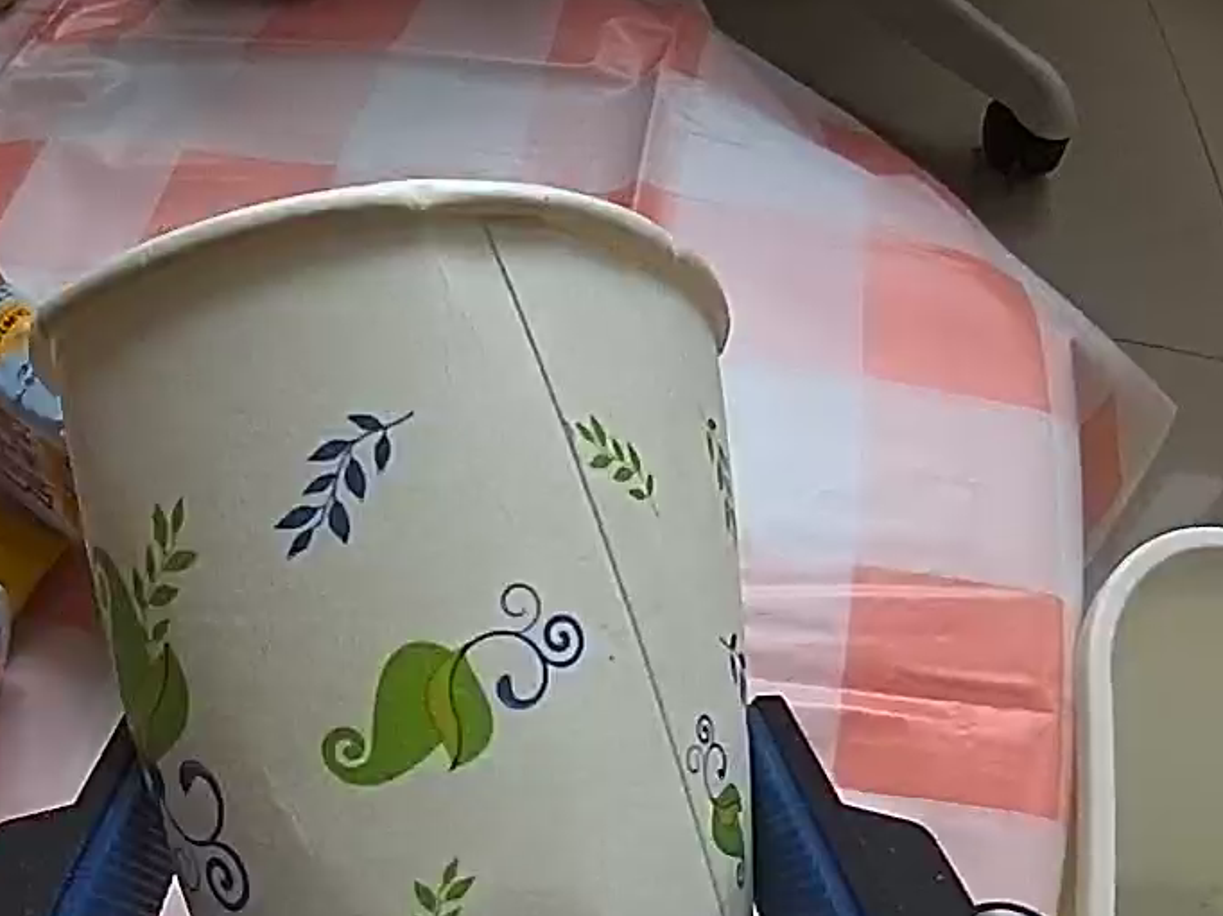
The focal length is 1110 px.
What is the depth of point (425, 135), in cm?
34.8
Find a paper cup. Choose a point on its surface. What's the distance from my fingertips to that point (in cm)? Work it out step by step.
Where the fingertips would meet: at (474, 755), depth ≈ 12.9 cm
Paper cup: at (398, 447), depth ≈ 8.8 cm
Forward = object depth - fingertip depth = 8.8 - 12.9 = -4.1 cm
Right of the fingertips ≈ -0.6 cm
Down from the fingertips ≈ -3.7 cm
Total distance = √(forward² + right² + down²) = √((-4.1)² + (-0.6)² + (-3.7)²) = 5.6 cm
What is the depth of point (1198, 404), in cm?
57.2
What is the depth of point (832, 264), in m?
0.303
